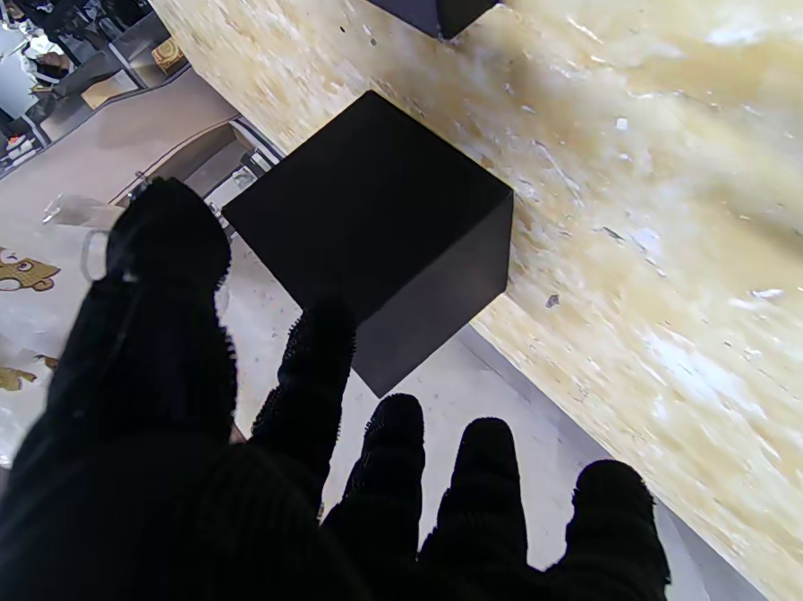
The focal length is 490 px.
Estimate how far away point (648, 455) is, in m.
0.418
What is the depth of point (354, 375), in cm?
66.2
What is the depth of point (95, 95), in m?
1.096
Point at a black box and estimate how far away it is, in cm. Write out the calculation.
Location: (372, 222)
Edge pixels: (300, 304), (470, 159)
Size in the image = sqrt((470 - 300)**2 + (304 - 159)**2) = 223 px
Actual size ~ 14.6 cm
Distance = focal length * actual size / size in the image = 490 * 14.6 / 223 = 32.1 cm
